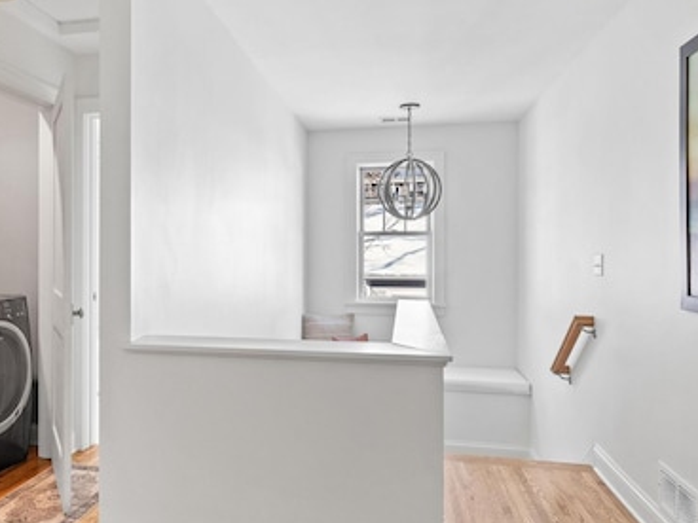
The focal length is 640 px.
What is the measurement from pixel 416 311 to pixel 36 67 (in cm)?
297

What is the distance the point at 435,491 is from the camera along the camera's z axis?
79.2 inches

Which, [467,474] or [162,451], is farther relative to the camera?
[467,474]

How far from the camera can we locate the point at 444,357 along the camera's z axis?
6.48 feet

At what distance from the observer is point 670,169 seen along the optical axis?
105 inches

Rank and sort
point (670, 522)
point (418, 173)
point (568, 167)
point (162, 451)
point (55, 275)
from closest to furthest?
point (162, 451), point (670, 522), point (55, 275), point (568, 167), point (418, 173)

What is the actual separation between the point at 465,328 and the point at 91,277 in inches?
135

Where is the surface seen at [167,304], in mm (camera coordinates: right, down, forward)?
(-713, 167, 2449)

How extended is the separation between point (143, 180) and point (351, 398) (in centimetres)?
104

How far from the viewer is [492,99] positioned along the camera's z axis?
16.3 ft

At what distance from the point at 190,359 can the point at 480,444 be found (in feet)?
11.9

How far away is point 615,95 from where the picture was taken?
3287 mm

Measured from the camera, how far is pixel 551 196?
4.53 metres

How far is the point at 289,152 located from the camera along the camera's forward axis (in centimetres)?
514

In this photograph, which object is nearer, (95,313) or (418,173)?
(95,313)

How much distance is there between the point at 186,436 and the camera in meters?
2.09

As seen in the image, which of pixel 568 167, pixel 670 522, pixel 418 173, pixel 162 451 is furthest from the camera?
pixel 418 173

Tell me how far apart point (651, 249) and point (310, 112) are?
10.2 ft

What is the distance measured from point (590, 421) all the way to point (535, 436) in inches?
55.5

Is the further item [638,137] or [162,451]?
[638,137]

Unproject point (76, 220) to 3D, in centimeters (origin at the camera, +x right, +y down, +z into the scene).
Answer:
(-154, -23, 347)

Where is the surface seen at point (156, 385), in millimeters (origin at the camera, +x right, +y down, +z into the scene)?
(-653, 420, 2109)

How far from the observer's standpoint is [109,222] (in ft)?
6.91
